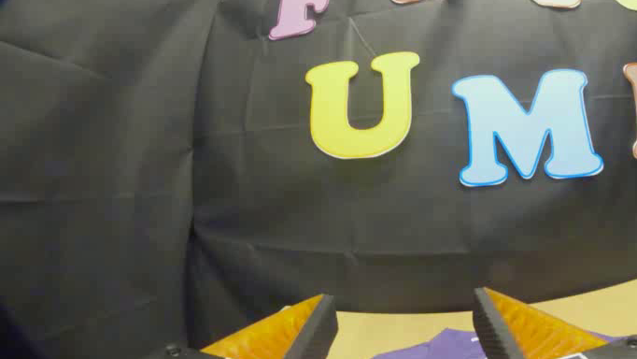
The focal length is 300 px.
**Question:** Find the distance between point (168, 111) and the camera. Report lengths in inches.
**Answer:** I'd say 42.4 inches.

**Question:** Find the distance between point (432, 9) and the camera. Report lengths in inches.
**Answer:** I'd say 31.2 inches.

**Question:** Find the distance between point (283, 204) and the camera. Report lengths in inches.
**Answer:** I'd say 37.6 inches.

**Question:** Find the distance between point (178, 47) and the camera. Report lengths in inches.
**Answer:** I'd say 43.6 inches.

